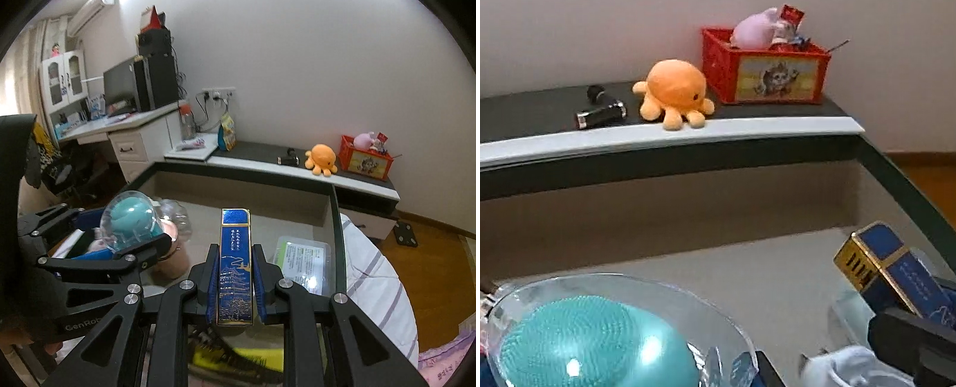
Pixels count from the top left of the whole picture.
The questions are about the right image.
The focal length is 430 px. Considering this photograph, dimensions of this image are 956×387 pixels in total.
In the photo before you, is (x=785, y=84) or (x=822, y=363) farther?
(x=785, y=84)

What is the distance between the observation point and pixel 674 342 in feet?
0.31

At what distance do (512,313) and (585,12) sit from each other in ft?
3.74

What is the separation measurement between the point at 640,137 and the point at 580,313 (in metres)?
0.87

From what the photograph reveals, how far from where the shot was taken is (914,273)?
0.13 meters

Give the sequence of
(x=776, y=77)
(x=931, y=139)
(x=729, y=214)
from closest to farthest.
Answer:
(x=729, y=214) < (x=776, y=77) < (x=931, y=139)

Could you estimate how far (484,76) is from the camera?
40.90 inches

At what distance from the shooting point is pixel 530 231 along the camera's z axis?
0.21 meters

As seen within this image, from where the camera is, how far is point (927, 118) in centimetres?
178.9

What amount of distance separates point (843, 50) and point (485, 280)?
4.856 ft

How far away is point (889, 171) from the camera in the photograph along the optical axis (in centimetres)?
24.7

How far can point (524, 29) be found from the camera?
101.4cm

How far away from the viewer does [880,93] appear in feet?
5.27

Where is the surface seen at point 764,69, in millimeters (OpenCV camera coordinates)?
(137, -333, 1120)

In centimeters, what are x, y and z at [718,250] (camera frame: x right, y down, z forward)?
(0.1, 3.3, 24.4)

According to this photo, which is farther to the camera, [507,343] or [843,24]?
[843,24]

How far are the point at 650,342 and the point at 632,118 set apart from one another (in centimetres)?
95.9
